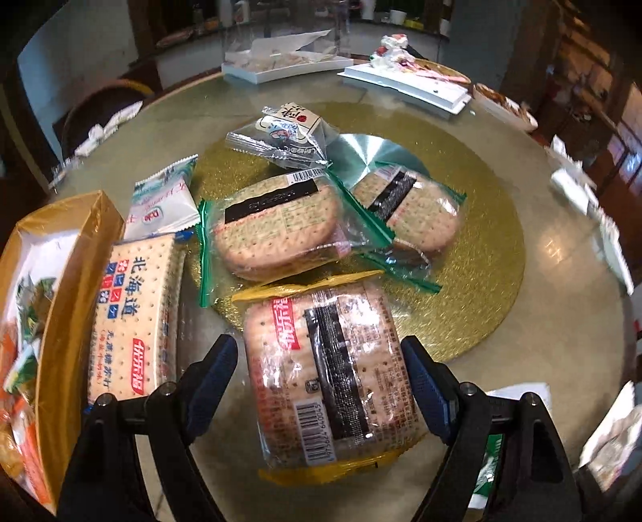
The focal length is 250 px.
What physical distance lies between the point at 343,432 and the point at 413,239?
98 mm

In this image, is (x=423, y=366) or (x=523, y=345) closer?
(x=423, y=366)

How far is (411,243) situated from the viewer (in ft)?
0.401

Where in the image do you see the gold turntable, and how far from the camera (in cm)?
[482,241], 15.4 cm

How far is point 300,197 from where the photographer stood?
12.9cm

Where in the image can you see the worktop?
(562, 281)

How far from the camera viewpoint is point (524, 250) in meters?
0.150

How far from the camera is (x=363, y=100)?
0.277 m

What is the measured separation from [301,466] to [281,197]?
12.9 centimetres

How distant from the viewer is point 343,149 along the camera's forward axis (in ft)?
0.602

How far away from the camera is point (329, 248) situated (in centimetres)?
11.4

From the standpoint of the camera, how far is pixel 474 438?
48mm

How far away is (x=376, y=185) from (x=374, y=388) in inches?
4.51

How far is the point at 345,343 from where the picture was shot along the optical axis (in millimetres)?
95

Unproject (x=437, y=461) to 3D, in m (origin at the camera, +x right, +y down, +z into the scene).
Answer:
(0.068, 0.108, 0.098)

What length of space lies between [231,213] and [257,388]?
94 mm

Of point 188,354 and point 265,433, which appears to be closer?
point 265,433

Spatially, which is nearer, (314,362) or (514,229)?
(314,362)

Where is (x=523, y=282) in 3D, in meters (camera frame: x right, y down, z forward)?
(0.169, 0.009, 0.151)
